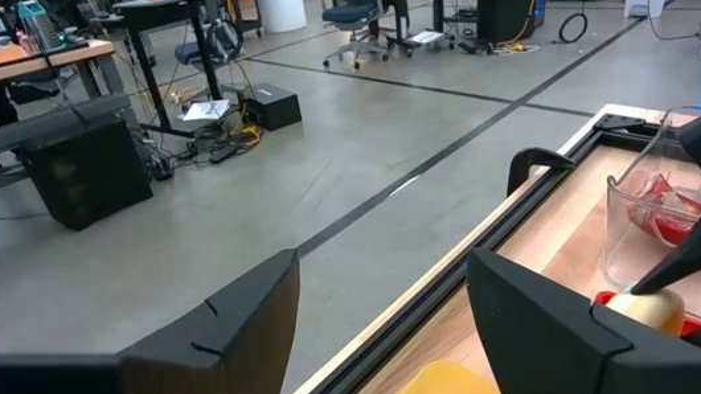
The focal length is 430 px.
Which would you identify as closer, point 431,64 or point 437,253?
point 437,253

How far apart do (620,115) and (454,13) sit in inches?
181.28

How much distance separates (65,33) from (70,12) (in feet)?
0.625

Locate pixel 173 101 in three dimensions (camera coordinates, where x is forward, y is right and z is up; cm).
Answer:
(346.3, -144.3, 78.4)

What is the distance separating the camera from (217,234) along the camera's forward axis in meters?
2.068

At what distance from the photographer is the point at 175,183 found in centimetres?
258.4

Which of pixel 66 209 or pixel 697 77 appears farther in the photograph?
pixel 697 77

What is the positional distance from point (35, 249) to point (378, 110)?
2288 millimetres

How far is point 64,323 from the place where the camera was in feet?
5.465

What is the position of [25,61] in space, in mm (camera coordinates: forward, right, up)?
(2010, -1559, 650)

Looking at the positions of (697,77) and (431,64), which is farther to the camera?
(431,64)

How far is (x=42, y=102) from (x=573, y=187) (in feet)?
13.852

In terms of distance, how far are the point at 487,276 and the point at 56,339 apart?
1961 millimetres

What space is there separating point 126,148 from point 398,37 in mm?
3082

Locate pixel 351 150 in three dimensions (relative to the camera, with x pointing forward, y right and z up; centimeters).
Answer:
(268.4, 0.4, 29.4)

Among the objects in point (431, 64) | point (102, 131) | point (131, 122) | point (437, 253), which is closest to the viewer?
point (437, 253)

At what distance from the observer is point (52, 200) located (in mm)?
2188

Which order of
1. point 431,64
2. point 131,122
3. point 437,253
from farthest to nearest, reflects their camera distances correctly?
point 431,64, point 131,122, point 437,253

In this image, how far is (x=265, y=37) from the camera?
5669 millimetres

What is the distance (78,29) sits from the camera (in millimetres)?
2480

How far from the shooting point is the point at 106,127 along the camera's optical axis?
2153 mm

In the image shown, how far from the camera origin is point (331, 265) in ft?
5.841

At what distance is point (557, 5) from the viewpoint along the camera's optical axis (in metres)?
5.447
